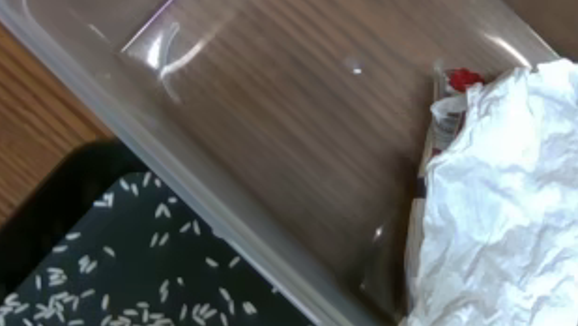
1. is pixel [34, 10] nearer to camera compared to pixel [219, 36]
yes
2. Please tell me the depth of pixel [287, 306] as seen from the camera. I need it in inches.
11.6
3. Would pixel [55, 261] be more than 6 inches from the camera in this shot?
yes
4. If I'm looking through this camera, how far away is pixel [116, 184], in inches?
11.9
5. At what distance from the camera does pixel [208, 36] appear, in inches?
12.2
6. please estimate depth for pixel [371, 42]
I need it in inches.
12.2
